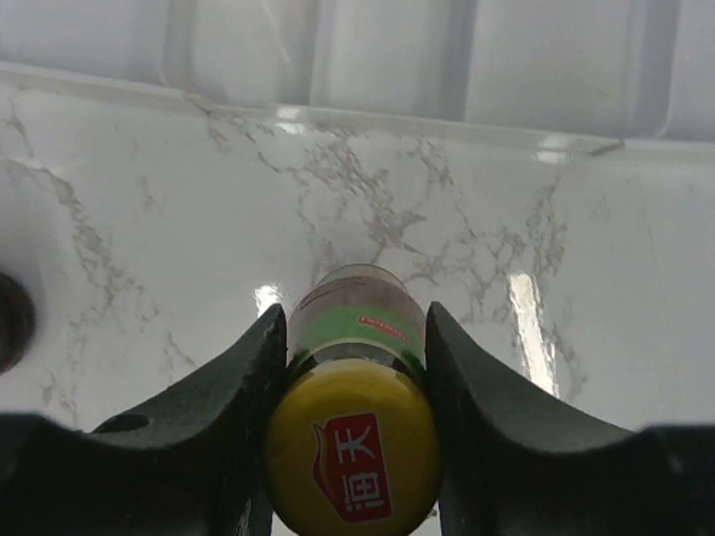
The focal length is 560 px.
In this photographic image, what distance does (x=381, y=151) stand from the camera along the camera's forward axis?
1.060ft

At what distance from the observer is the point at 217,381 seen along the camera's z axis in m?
0.095

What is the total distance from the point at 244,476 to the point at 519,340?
0.261 metres

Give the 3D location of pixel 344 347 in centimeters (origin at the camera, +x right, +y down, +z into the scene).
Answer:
(-0.3, 1.5, 11.1)

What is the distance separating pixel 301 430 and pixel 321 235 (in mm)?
234

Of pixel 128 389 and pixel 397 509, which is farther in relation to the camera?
pixel 128 389

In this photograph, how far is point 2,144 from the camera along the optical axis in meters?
0.329

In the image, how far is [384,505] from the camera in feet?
0.322

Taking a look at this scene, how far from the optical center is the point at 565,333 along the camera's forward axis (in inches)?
12.85

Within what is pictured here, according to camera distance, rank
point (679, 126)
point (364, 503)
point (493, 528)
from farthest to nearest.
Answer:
point (679, 126) → point (364, 503) → point (493, 528)

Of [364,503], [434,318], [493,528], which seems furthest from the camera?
[434,318]

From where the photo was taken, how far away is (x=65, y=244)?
0.331 metres

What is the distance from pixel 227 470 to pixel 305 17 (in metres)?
0.291

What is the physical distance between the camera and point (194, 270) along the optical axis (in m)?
0.330

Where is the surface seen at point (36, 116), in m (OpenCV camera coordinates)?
(-0.190, -0.089, 0.327)

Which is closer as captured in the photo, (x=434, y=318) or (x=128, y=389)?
(x=434, y=318)

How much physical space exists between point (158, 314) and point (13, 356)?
3.17 inches

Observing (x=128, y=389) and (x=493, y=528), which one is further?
(x=128, y=389)

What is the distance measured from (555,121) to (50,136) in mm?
294

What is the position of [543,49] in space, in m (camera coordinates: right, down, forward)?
(0.106, -0.125, 0.313)

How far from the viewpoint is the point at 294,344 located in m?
0.131

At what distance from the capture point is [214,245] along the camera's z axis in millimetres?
329

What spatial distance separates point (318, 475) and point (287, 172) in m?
0.247
